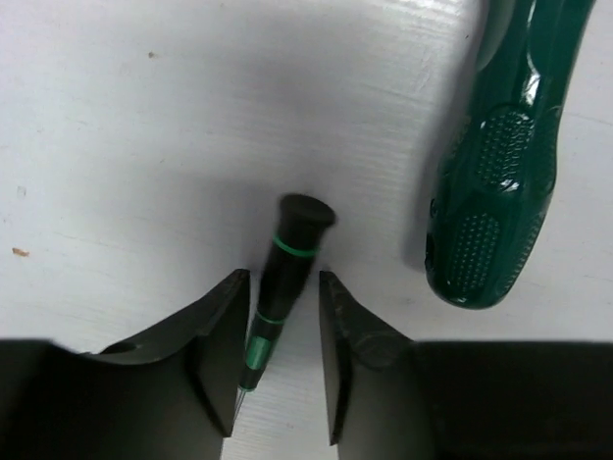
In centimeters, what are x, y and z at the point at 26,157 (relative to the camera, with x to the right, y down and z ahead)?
(-9.9, -2.6, 13.3)

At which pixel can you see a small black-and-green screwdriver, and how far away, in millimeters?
[289,256], 135 millimeters

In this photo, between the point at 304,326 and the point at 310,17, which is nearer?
the point at 310,17

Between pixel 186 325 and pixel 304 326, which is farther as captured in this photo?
pixel 304 326

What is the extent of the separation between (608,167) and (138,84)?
0.150m

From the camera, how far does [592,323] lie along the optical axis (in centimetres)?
15.2

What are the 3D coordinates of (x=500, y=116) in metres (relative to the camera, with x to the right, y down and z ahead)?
(0.049, -0.029, 0.097)

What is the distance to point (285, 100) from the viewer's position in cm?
11.9

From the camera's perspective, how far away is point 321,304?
142 millimetres

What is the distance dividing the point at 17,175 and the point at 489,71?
0.515 feet

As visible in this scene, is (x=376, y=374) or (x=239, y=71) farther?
(x=239, y=71)

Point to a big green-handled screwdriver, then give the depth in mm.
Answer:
(500, 192), 102 mm

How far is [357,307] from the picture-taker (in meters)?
0.108

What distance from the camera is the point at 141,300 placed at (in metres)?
0.161

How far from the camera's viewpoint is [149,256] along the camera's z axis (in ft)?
0.492

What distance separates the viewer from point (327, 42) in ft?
0.362

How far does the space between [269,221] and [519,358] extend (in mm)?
111

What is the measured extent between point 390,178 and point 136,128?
8.6 cm

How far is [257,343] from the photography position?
0.161m
